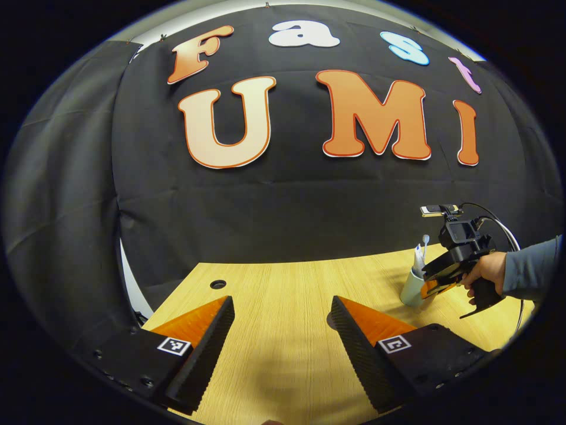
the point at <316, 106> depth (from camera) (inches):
20.3
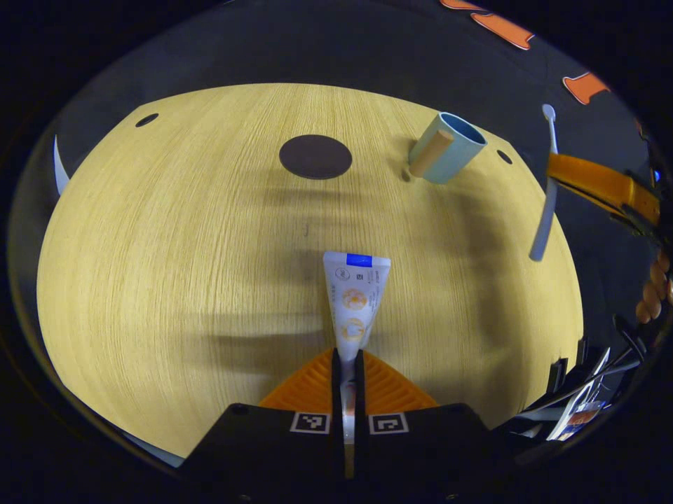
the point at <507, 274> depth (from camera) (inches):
9.3
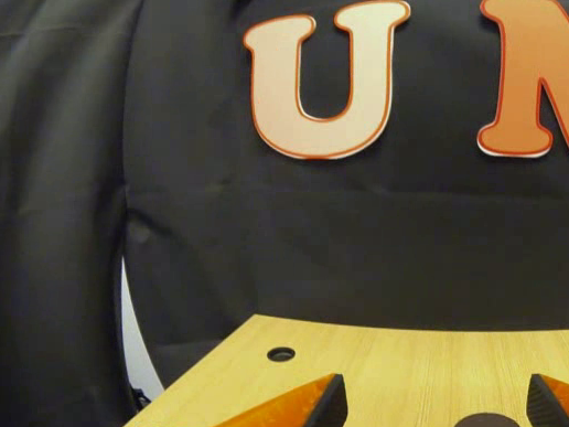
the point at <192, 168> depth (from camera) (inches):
35.0
